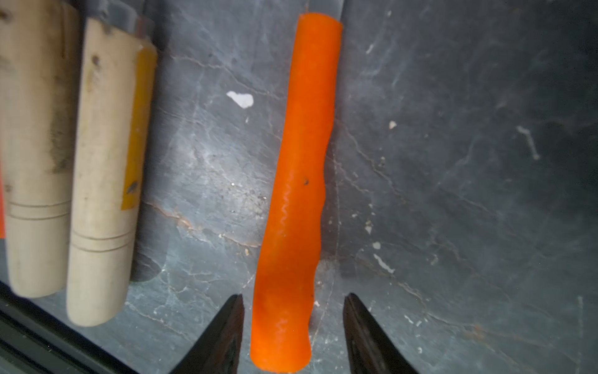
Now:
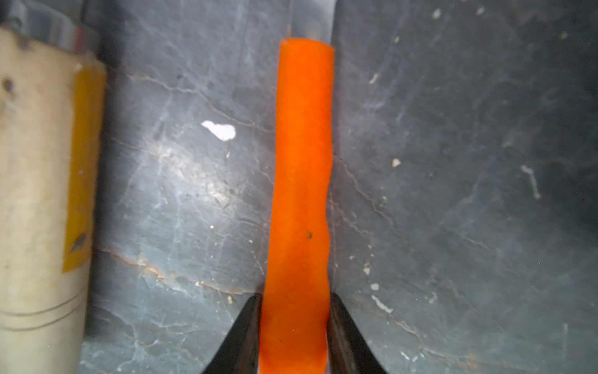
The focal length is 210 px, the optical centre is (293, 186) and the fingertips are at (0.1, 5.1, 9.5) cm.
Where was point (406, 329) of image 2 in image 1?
[409, 291]
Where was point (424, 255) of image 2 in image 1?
[423, 215]
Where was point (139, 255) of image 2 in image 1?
[174, 208]
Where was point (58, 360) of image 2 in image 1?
[114, 284]
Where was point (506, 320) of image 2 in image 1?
[512, 288]
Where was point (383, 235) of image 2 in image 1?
[383, 194]
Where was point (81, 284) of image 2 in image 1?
[132, 224]
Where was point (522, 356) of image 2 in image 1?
[533, 329]
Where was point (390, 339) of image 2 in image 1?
[393, 300]
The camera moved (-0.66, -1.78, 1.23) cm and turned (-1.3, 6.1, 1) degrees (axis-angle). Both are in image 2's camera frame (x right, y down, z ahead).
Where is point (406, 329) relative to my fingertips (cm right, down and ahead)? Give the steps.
Same point in image 1: (409, 291)
Lens distortion: small
With the camera's turn undone = (409, 291) rotated by (1.3, -6.1, -1) degrees = (382, 278)
Parallax in y = 278 - 329 = -51 px
Pixels from centre = 278 - 186 = 92 px
Depth = (focal length * move down - pixels from centre * move ahead) / parallax = (210 * (-1.78) - 92 * 1.23) / (-51) = (-373.8 - 113.16) / (-51) = -486.96 / (-51) = 9.5 cm
Right of the camera ≈ 5.2 cm
Down from the camera ≈ 6.1 cm
From the fingertips = (right, down, depth) - fingertips = (5.2, 6.1, 9.5) - (0.1, 5.1, 9.5) = (5.1, 1.0, 0.0) cm
Between the fingers? no
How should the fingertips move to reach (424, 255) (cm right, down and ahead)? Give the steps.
Same point in image 1: (423, 215)
Lens distortion: small
With the camera's turn undone = (423, 215) rotated by (1.3, -6.1, -1) degrees = (394, 207)
Parallax in y = 207 - 255 = -48 px
Pixels from centre = 207 - 186 = 21 px
Depth = (focal length * move down - pixels from centre * move ahead) / parallax = (210 * (-1.78) - 21 * 1.23) / (-48) = (-373.8 - 25.83) / (-48) = -399.63 / (-48) = 8.3 cm
Right of the camera = (x - centre x) * depth / focal length = (424 - 293) * 8.3 / 210 = 5.2 cm
Down from the camera = (y - centre y) * depth / focal length = (255 - 186) * 8.3 / 210 = 2.7 cm
From the fingertips = (right, down, depth) - fingertips = (5.2, 2.7, 8.3) - (0.1, 5.1, 9.5) = (5.1, -2.4, -1.2) cm
Between the fingers? no
